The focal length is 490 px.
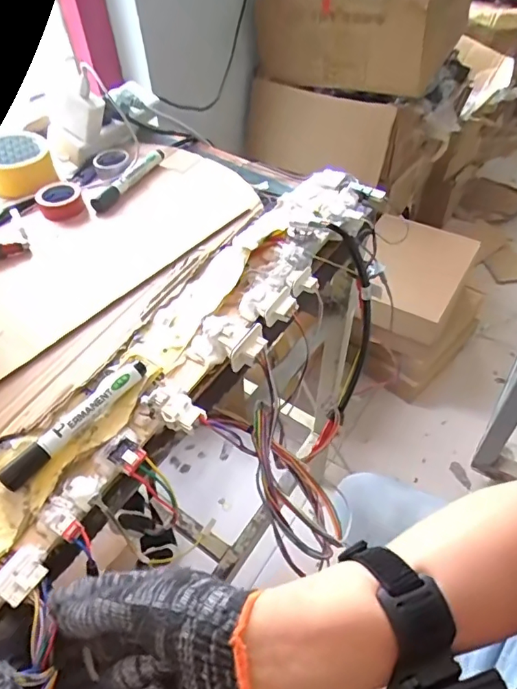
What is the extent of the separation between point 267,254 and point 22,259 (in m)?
0.26

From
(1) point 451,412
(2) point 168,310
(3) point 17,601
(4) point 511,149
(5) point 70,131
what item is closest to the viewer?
(3) point 17,601

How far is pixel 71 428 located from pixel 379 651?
0.25m

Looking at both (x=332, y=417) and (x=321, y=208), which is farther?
(x=332, y=417)

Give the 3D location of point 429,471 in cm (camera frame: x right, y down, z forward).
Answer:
(42.9, 31.7, 123.7)

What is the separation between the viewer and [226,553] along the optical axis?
86.0 cm

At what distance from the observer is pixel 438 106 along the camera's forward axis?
1159 millimetres

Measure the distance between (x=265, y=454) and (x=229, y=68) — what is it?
903 mm

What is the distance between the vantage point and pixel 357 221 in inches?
22.31

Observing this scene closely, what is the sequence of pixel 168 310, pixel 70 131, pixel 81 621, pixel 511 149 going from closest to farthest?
pixel 81 621 → pixel 168 310 → pixel 70 131 → pixel 511 149

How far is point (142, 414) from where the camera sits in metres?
0.40

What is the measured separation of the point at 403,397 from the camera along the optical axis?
1.31 meters

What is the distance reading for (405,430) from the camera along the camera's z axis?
50.21 inches

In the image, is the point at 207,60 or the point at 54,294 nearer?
the point at 54,294

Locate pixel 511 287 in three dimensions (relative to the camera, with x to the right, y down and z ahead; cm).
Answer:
(81.8, -18.5, 159.9)

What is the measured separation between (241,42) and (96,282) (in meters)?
0.77

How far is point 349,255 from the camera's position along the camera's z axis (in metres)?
0.54

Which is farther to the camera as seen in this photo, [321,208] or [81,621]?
[321,208]

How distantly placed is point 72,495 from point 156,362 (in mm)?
126

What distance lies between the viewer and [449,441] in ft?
4.09

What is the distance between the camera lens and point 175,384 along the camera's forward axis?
42.1cm

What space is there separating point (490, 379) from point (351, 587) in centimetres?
126.9

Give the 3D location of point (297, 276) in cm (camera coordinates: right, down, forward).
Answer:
(3.8, -6.6, 48.0)
